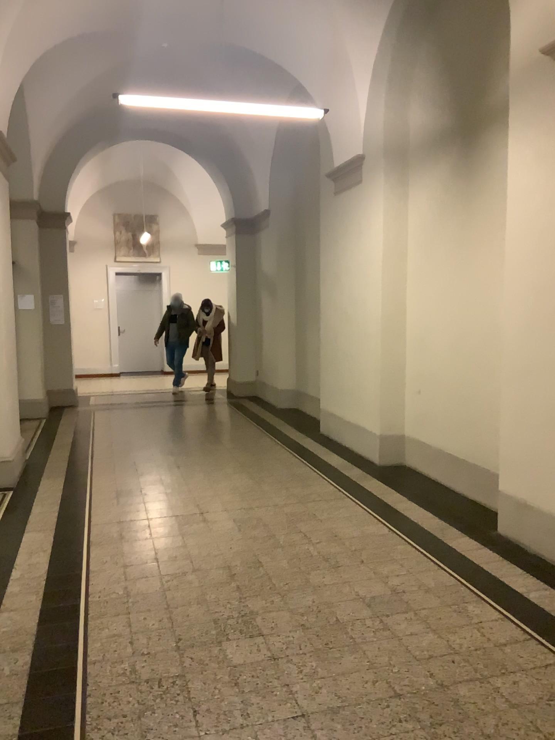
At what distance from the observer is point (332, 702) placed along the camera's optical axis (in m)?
2.43

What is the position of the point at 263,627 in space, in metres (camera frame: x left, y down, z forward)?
(0.06, 1.28, 2.98)

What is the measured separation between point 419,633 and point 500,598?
62cm

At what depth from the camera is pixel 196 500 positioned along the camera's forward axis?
4828 mm

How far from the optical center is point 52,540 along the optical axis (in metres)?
4.03

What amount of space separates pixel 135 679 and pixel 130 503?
7.30 ft

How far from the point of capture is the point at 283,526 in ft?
14.2

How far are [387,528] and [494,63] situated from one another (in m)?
3.55

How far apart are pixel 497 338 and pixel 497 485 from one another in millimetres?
1031

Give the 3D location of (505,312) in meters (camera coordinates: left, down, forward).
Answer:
(-1.53, -0.33, 4.11)

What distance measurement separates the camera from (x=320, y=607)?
3.18 metres

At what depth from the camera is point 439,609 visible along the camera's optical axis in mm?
3135

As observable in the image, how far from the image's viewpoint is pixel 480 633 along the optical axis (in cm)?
291

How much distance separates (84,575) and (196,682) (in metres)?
1.26

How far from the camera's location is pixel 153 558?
12.4 feet

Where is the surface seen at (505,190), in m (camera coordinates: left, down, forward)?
(-1.50, -1.11, 4.02)

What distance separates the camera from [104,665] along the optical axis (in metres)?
2.68
